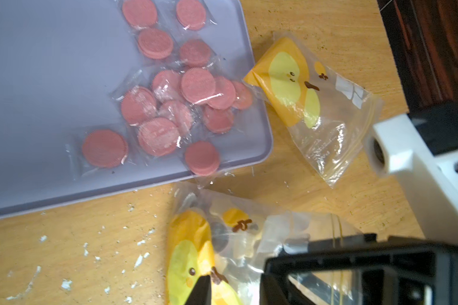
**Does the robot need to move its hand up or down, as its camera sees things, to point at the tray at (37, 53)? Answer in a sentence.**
The gripper, to aim squarely at the tray at (37, 53), must move in the image up.

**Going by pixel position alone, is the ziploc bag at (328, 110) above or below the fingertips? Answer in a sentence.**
In the camera image, the ziploc bag at (328, 110) is above the fingertips.

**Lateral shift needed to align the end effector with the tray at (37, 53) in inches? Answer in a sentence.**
The sideways correction needed to align the end effector with the tray at (37, 53) is 8.8 inches to the left.

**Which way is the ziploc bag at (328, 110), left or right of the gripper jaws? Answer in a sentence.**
With respect to the fingers, the ziploc bag at (328, 110) is located on the right.

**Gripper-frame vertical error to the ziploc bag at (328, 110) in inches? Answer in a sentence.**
Looking through the wrist camera, the vertical separation between the gripper's forward line and the ziploc bag at (328, 110) is 1.2 inches up.

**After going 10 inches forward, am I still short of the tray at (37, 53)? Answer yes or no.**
No

